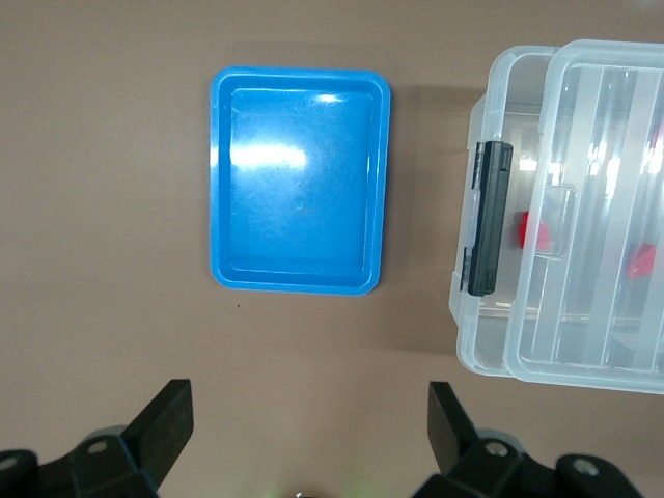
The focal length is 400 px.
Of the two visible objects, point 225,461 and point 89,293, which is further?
point 225,461

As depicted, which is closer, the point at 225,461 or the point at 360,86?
the point at 360,86

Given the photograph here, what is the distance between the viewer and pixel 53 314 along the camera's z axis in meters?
0.68

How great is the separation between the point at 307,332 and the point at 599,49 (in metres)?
0.54

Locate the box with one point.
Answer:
(580, 208)

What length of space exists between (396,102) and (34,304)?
0.69 metres

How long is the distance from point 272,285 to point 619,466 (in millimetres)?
677

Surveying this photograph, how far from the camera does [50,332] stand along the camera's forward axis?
689 mm

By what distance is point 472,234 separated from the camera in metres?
0.47

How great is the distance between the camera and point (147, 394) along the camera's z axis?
0.70m

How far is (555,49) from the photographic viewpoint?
433mm

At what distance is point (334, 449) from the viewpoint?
2.321 feet

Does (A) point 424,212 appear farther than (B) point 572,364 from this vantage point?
Yes

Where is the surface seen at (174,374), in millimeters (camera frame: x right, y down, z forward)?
(-278, 209, 694)

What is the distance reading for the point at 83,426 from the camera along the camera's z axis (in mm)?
716

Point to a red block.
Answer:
(526, 230)

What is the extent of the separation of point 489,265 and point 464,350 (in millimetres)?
111

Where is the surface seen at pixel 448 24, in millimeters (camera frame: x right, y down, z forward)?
(168, -339, 589)

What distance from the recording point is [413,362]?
676 mm
